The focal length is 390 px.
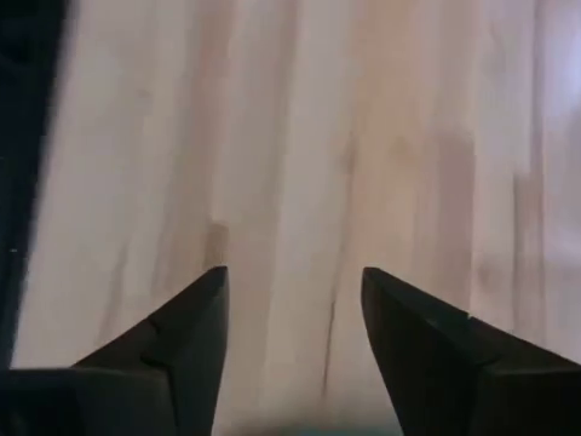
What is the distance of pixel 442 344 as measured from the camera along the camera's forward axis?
70 mm

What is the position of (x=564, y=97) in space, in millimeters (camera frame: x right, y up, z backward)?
(202, 89, -298)

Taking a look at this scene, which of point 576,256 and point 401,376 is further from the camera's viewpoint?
point 576,256

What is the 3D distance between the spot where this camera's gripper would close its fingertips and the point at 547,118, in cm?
27.5

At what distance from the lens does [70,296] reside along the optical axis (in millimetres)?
233

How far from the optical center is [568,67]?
11.89 inches

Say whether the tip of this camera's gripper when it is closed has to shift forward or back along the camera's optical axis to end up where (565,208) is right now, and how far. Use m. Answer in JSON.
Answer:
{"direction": "forward", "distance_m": 0.180}

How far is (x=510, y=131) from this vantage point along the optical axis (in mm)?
288

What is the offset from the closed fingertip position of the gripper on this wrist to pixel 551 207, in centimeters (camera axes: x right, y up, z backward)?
(18.0, 2.5, -17.8)

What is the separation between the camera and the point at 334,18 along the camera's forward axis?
26.9 centimetres

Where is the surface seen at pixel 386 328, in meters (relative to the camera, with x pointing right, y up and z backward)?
(0.023, -0.026, -0.095)

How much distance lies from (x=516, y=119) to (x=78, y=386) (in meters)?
0.324

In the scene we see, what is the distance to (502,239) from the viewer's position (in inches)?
10.96

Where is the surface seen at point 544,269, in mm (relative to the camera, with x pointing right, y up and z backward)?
(176, -36, -282)

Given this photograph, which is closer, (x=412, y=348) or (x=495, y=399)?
(x=495, y=399)

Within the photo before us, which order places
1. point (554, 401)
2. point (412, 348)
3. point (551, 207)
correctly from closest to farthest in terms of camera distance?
point (554, 401) < point (412, 348) < point (551, 207)

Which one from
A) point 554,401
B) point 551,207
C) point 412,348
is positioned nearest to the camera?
point 554,401

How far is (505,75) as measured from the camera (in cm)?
29.1

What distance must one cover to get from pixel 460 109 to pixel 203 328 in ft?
0.875

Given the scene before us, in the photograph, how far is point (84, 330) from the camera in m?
0.233

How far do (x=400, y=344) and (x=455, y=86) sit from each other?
0.249 metres

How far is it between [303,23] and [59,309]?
0.801 ft

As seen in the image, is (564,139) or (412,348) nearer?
(412,348)

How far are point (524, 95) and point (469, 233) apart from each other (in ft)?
0.369

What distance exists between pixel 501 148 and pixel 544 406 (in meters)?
0.276

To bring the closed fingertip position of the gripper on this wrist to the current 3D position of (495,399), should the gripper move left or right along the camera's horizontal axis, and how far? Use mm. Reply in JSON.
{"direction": "right", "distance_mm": 25}

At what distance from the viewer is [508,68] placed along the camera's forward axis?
0.960ft
